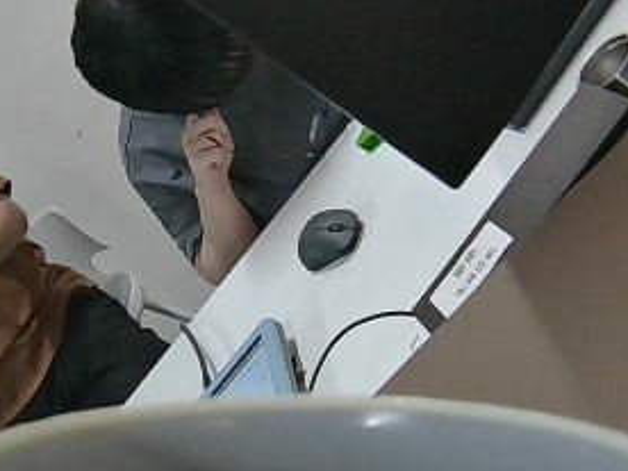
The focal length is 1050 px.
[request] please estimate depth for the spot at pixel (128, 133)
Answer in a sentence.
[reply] The depth is 1.64 meters.
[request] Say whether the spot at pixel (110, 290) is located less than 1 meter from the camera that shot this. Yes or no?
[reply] No
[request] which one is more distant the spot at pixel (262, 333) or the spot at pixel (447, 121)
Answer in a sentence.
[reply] The spot at pixel (262, 333) is farther.
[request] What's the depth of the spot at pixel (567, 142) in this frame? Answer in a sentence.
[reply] I'd estimate 0.86 meters.
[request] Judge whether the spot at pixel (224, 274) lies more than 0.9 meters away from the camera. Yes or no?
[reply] Yes
